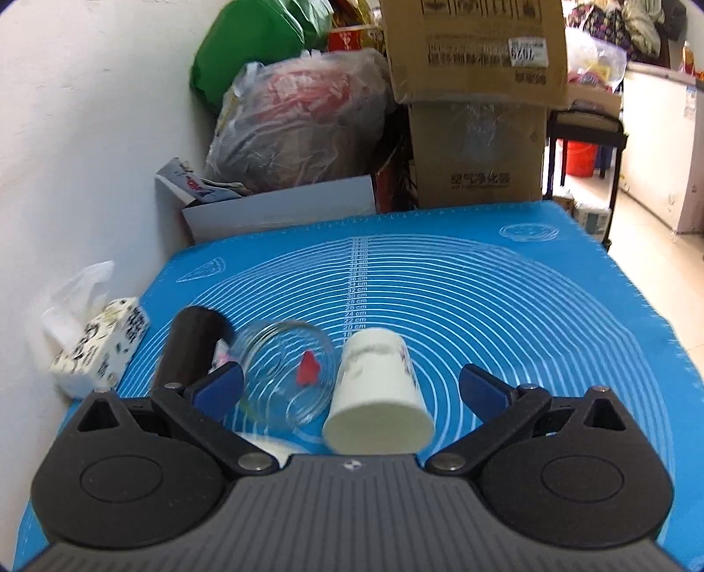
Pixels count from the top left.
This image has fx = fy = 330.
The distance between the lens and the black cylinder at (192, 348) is 233 mm.
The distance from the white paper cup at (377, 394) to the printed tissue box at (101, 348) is 298 mm.
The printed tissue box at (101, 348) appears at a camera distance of 269 mm.
